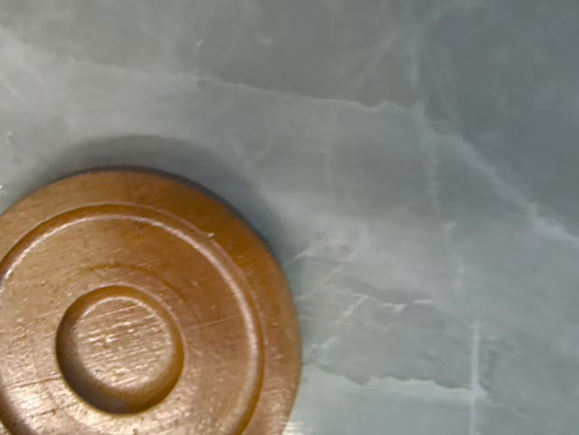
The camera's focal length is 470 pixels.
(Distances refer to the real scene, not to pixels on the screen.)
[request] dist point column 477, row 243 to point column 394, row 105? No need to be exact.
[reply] roughly 0.05 m
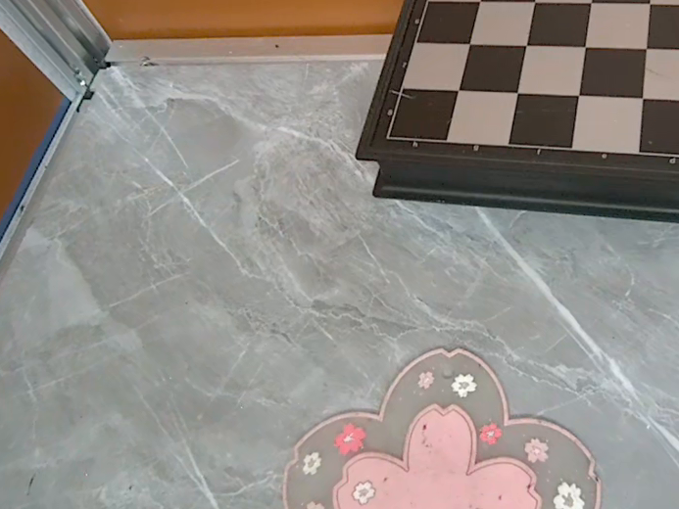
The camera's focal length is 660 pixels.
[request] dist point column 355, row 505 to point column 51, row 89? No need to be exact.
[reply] roughly 0.43 m
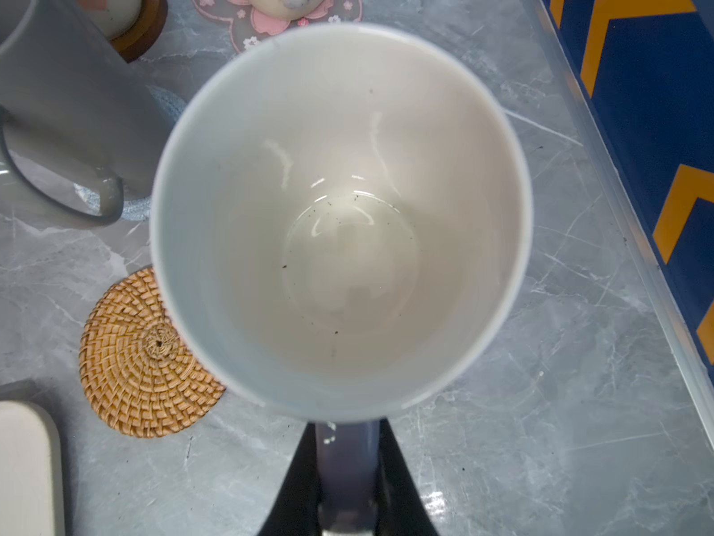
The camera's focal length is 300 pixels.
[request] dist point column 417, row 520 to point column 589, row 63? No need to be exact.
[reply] roughly 0.40 m
